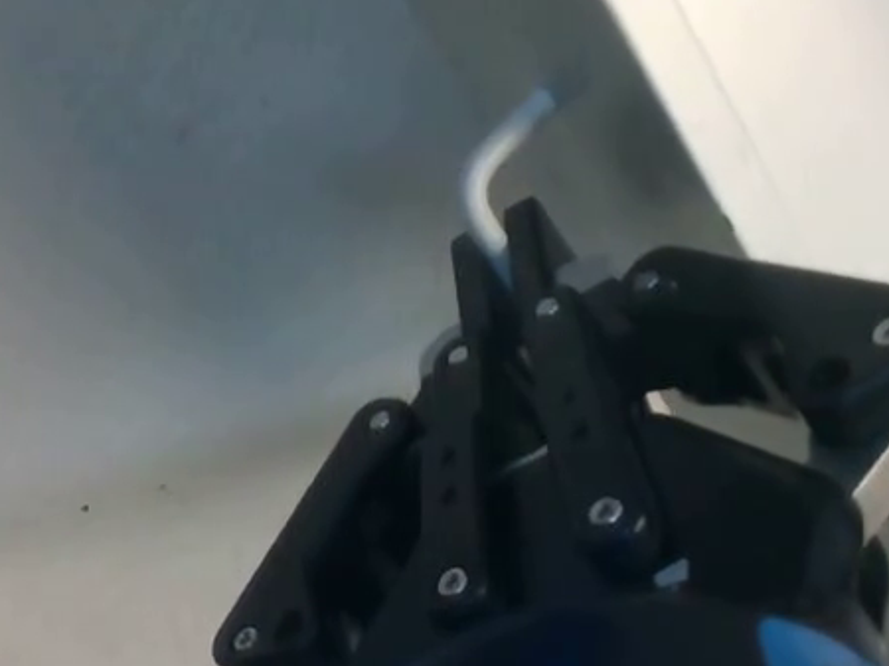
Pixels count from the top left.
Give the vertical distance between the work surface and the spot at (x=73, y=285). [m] Its height is 0.000 metres.
